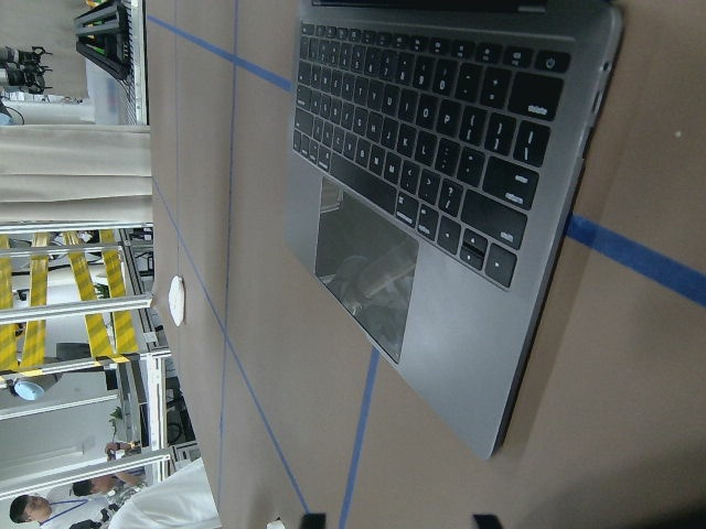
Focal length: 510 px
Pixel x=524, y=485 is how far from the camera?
24.7 cm
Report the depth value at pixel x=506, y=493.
25.9 cm
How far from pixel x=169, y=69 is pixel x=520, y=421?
100.4 cm
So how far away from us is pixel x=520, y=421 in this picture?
24.5 cm
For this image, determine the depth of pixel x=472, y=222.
25.3 cm
